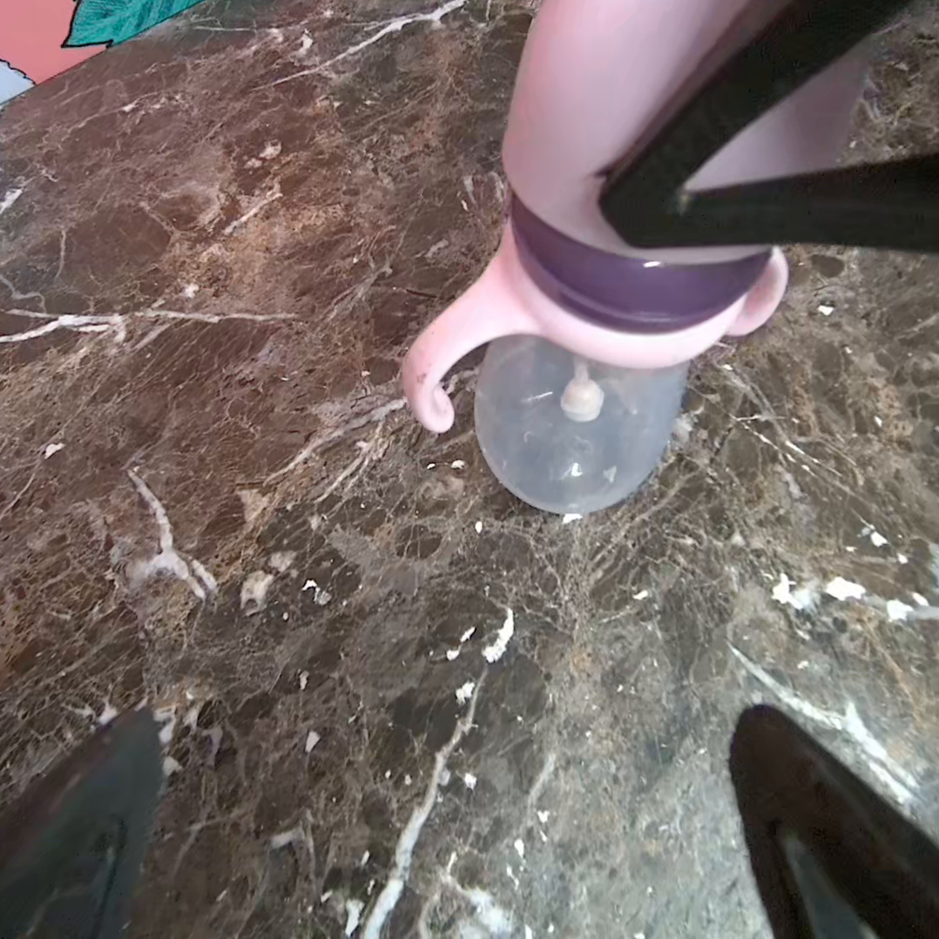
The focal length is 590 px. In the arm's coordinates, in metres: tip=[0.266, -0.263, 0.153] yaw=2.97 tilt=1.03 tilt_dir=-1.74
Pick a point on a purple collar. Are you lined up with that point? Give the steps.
Purple collar: pixel (611, 288)
Spot straight below the gripper: (441, 766)
Offset right in the image ≈ 0.040 m
Offset up in the image ≈ 0.082 m
Image right, in the arm's axes = (cos(yaw), sin(yaw)) = (cos(2.97), sin(2.97)) = (-0.985, 0.171)
Image up, in the arm's axes = (-sin(yaw), cos(yaw)) = (-0.171, -0.985)
Move = offset right × image right + offset up × image up = 0.040 × (-0.985, 0.171) + 0.082 × (-0.171, -0.985) = (-0.053, -0.074) m
Target = tip + move = (0.266, -0.263) + (-0.053, -0.074) = (0.213, -0.337) m
Distance to move = √((-0.053)² + (-0.074)²) = 0.091 m
Lined up (within 0.02 m)? 0.091 ≥ 0.02, so no
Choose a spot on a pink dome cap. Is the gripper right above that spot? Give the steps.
Pink dome cap: pixel (593, 66)
Spot straight below the gripper: (441, 766)
Offset right in the image ≈ 0.030 m
Offset up in the image ≈ 0.101 m
Image right, in the arm's axes = (cos(yaw), sin(yaw)) = (cos(2.97), sin(2.97)) = (-0.985, 0.171)
Image up, in the arm's axes = (-sin(yaw), cos(yaw)) = (-0.171, -0.985)
Move = offset right × image right + offset up × image up = 0.030 × (-0.985, 0.171) + 0.101 × (-0.171, -0.985) = (-0.047, -0.094) m
Target = tip + move = (0.266, -0.263) + (-0.047, -0.094) = (0.219, -0.357) m
Distance to move = √((-0.047)² + (-0.094)²) = 0.105 m
Lined up (within 0.02 m)? 0.105 ≥ 0.02, so no
